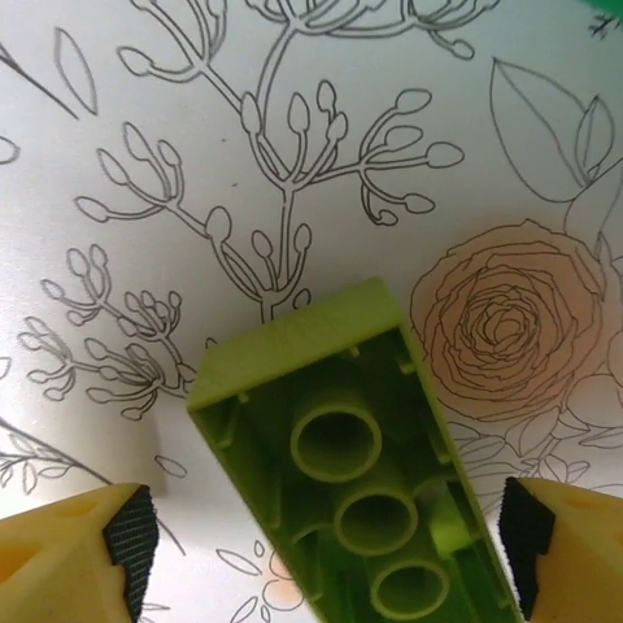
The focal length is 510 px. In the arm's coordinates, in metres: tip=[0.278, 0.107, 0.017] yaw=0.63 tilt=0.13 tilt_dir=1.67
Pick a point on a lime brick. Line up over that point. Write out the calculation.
Lime brick: at (344, 454)
Going straight down, the gripper lands at: (328, 504)
Gap right in the picture ≈ 0.002 m
Gap up in the picture ≈ 0.017 m
Picture right, in the arm's axes = (cos(yaw), sin(yaw)) = (cos(0.63), sin(0.63)) = (0.808, 0.589)
Picture up, in the arm's axes = (-sin(yaw), cos(yaw)) = (-0.589, 0.808)
Move = gap right × picture right + gap up × picture up = 0.002 × (0.808, 0.589) + 0.017 × (-0.589, 0.808) = (-0.008, 0.015) m
Goal = tip + move = (0.278, 0.107) + (-0.008, 0.015) = (0.270, 0.122) m
Length of the move = √((-0.008)² + 0.015²) = 0.017 m
Lined up before moving (within 0.02 m)? 0.017 < 0.02, so yes
